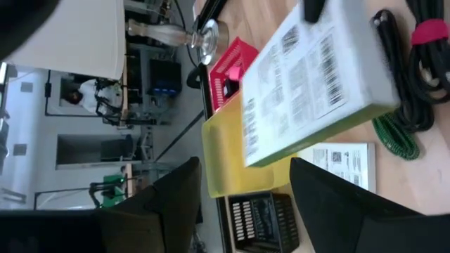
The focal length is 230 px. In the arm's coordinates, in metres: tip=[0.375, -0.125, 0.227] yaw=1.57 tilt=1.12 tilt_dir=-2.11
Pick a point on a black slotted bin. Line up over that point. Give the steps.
Black slotted bin: pixel (263, 218)
Spot straight below the gripper: (446, 162)
Error right in the image ≈ -0.303 m
Error up in the image ≈ -0.118 m
Image right, in the arm's axes = (cos(yaw), sin(yaw)) = (cos(1.57), sin(1.57)) = (0.001, 1.000)
Image up, in the arm's axes = (-sin(yaw), cos(yaw)) = (-1.000, 0.001)
Move = error right × image right + error up × image up = -0.303 × (0.001, 1.000) + (-0.118) × (-1.000, 0.001) = (0.118, -0.303) m
Goal = tip + move = (0.375, -0.125) + (0.118, -0.303) = (0.493, -0.428) m
Length of the move = √(0.118² + (-0.303)²) = 0.325 m
Lined up before moving (within 0.02 m)? 0.325 ≥ 0.02, so no
